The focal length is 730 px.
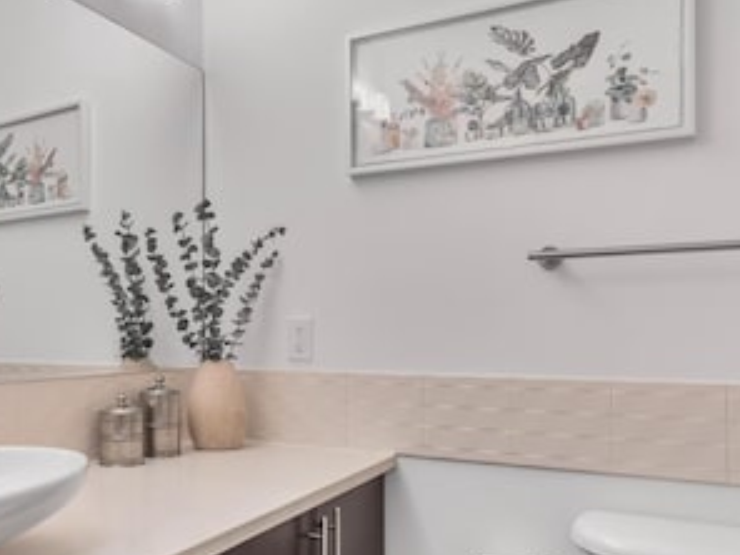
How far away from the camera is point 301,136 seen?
189 cm

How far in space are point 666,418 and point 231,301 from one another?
3.31 feet

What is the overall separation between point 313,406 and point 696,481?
2.61 feet

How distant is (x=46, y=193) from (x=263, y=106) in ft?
2.10

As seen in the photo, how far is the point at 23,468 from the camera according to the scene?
0.97 m

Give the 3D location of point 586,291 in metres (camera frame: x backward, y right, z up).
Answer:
(-1.64, 0.42, -0.03)

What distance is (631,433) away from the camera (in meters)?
1.59

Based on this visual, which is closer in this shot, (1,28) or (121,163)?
(1,28)

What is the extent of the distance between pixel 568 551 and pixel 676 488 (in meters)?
0.24

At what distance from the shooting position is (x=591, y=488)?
5.27 ft

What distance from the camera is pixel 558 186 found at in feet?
5.51

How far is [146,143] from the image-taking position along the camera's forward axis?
6.02ft

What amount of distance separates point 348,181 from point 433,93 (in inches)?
10.7

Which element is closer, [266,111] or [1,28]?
[1,28]

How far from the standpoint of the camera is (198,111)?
1.99 meters

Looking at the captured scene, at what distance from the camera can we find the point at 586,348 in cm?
163

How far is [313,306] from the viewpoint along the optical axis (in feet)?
6.04

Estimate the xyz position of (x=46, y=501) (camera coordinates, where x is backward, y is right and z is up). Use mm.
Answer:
(-766, -369, -257)

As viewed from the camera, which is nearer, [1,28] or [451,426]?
[1,28]

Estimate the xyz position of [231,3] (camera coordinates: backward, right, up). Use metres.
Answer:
(-2.01, -0.39, 0.75)

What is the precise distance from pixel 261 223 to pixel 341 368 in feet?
1.43
